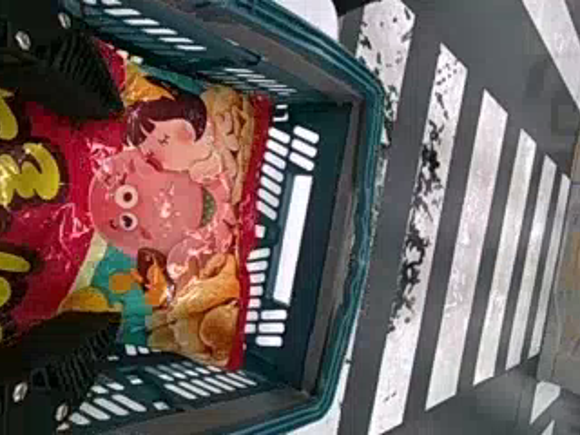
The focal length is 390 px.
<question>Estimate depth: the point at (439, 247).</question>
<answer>about 259 cm</answer>
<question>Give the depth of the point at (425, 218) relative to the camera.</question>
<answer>about 238 cm</answer>
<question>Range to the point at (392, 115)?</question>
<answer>about 197 cm</answer>
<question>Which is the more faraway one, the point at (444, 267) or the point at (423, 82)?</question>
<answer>the point at (444, 267)</answer>
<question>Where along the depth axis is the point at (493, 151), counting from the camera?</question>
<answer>about 307 cm</answer>
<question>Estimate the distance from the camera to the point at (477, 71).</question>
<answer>about 265 cm</answer>
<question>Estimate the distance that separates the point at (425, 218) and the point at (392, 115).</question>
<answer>about 71 cm</answer>
